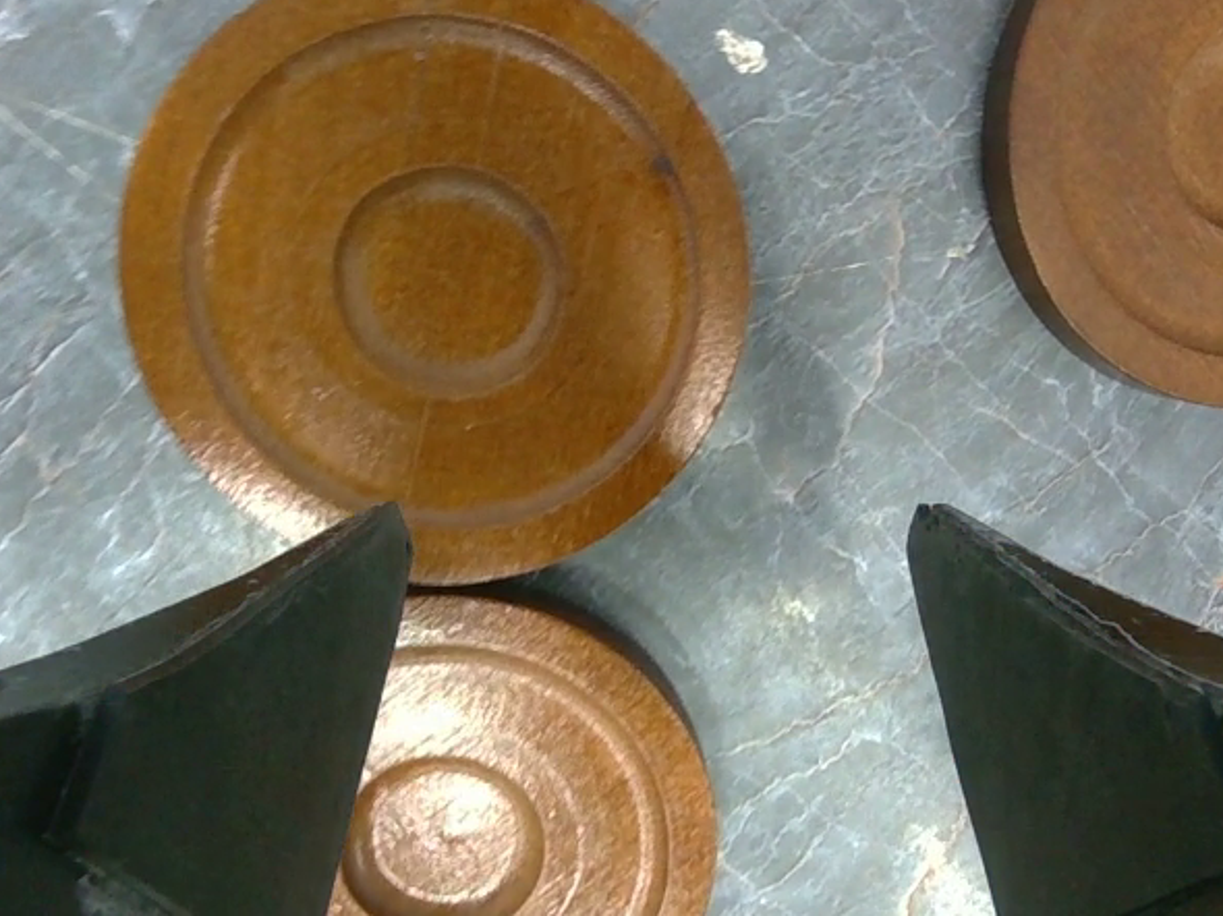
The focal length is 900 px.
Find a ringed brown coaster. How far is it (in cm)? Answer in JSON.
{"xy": [434, 243], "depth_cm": 16.2}
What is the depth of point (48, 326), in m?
0.161
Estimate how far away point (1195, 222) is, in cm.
17.4
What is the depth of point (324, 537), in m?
0.126
